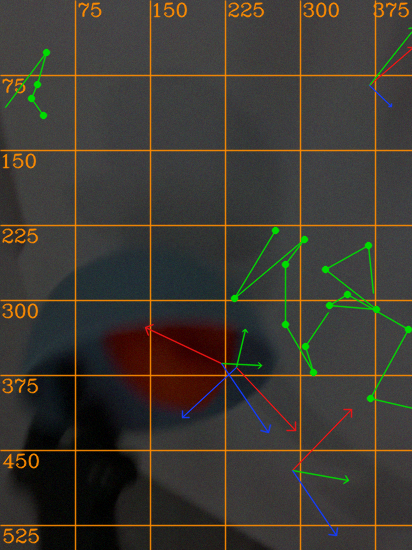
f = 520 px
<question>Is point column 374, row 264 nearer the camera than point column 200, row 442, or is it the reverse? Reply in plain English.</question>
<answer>Out of point column 374, row 264 and point column 200, row 442, closest to the camera is point column 374, row 264.</answer>
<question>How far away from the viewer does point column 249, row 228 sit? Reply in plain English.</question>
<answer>The distance from the camera to point column 249, row 228 comes out to 369 mm.</answer>
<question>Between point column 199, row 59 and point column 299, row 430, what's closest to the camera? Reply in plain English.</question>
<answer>When point column 199, row 59 and point column 299, row 430 are compared by distance to the camera, the closer is point column 199, row 59.</answer>
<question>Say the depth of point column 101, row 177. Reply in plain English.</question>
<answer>The camera is separated from point column 101, row 177 by 408 mm.</answer>
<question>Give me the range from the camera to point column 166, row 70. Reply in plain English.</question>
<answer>The estimated depth of point column 166, row 70 from the camera is 319 mm.</answer>
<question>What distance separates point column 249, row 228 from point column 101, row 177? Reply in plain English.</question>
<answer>In the real scene, point column 249, row 228 and point column 101, row 177 are separated by 127 mm, point to point.</answer>
